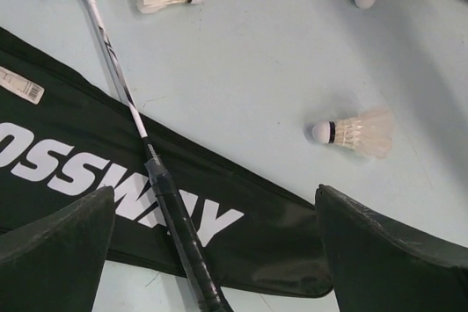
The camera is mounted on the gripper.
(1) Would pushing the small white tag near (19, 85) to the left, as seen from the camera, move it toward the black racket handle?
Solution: no
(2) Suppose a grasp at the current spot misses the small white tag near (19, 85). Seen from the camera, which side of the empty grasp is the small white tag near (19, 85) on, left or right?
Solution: left
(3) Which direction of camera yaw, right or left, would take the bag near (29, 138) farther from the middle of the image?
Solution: right
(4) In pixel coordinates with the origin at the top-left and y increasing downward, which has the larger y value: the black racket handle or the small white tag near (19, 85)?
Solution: the black racket handle
